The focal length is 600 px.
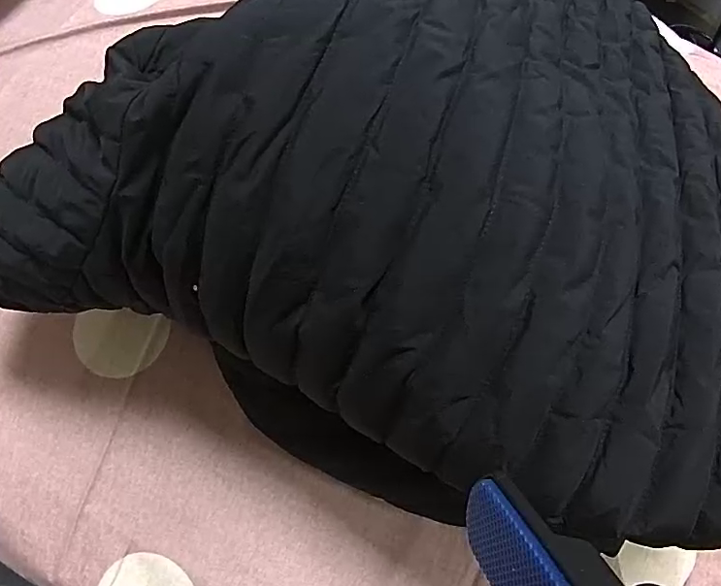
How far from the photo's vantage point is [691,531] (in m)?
0.17

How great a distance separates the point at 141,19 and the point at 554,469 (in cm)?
50.8

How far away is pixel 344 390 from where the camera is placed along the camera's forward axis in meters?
0.21

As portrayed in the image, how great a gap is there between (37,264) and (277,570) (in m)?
0.23

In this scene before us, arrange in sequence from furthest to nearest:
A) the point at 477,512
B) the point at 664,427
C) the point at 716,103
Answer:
1. the point at 716,103
2. the point at 664,427
3. the point at 477,512

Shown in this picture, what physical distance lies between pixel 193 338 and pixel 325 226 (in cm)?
22.4

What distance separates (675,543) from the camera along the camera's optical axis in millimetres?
176

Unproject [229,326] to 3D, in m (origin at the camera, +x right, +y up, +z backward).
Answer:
(-0.051, -0.013, -0.230)

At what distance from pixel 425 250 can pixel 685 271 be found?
0.11 m

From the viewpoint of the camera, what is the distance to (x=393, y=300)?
19.2 centimetres

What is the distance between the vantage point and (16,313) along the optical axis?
38.2cm

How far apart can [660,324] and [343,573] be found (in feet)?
0.78

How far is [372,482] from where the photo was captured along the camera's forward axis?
1.126 feet

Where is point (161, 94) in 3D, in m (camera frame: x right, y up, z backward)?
(-0.063, 0.066, -0.181)

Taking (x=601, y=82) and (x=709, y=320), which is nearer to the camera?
(x=709, y=320)

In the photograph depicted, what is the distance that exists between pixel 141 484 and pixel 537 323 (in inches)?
10.78

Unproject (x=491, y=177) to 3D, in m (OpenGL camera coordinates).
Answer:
(0.044, 0.037, -0.191)

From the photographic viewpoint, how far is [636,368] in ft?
0.62

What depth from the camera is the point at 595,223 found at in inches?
7.93

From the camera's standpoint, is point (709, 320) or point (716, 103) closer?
point (709, 320)

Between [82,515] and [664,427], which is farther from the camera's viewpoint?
[82,515]

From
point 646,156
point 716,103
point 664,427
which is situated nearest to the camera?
point 664,427

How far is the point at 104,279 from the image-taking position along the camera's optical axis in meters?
0.24
